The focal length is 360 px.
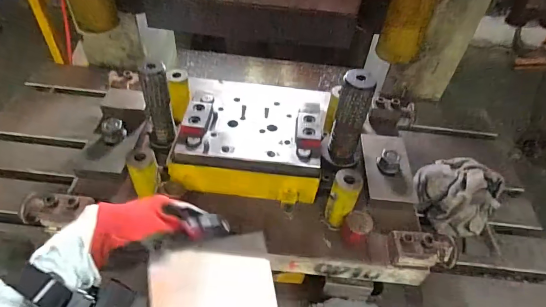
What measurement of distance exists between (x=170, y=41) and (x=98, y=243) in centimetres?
100.5

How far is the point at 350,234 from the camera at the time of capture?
529mm

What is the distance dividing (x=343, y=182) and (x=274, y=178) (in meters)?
0.12

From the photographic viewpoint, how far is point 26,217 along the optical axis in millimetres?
526

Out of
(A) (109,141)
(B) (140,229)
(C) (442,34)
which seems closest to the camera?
(B) (140,229)

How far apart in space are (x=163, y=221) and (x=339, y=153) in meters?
0.34

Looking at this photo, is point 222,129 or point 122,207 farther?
point 222,129

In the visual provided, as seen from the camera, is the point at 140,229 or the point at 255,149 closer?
the point at 140,229

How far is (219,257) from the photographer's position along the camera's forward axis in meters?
0.38

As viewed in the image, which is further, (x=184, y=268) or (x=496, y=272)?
(x=496, y=272)

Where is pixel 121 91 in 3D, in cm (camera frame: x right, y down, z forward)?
(-29.9, -12.3, 71.2)

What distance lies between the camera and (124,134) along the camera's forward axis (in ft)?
2.09

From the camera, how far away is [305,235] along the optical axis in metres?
0.56

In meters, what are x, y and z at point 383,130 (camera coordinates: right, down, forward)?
(0.226, -0.048, 0.737)

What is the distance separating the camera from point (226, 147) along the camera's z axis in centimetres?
55.5

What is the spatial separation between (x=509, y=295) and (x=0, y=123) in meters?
1.17

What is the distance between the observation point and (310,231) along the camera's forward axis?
0.56 meters

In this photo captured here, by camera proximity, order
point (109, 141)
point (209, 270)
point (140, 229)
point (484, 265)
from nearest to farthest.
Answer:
point (140, 229) < point (209, 270) < point (109, 141) < point (484, 265)

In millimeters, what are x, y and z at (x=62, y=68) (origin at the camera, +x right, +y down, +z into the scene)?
(-707, -286, 1209)

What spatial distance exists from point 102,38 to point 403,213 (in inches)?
33.39

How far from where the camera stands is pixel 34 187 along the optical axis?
2.532ft

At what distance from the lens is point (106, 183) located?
0.58m

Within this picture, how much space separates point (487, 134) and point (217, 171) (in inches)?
31.45
